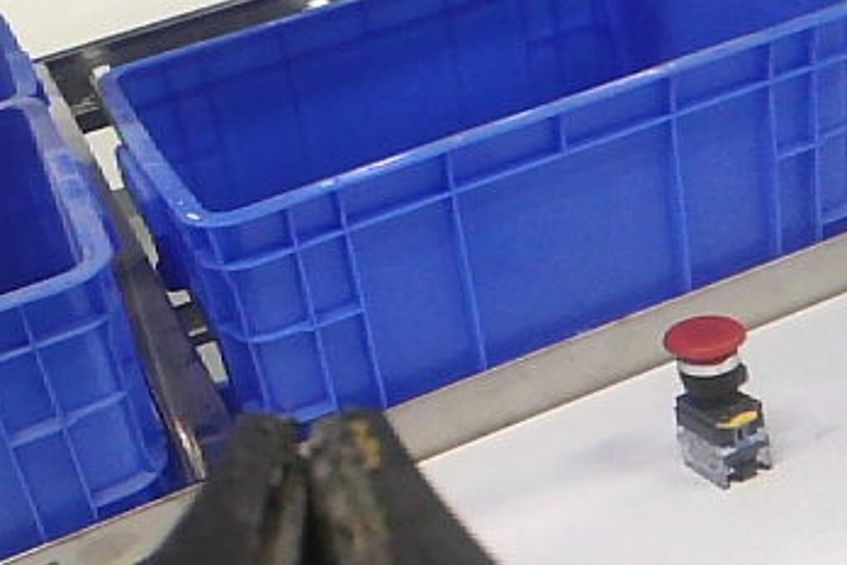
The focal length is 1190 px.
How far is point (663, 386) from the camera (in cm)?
69.5
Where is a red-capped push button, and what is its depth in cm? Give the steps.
Pixel: (704, 339)
Edges: (665, 339), (743, 339)
Apparent span = 743 - 665 = 78 px
Real span ≈ 3.6 cm
Depth = focal length · real span / apparent span = 1190 · 3.6 / 78 = 54.9 cm
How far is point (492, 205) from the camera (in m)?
0.66
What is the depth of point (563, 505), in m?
0.61
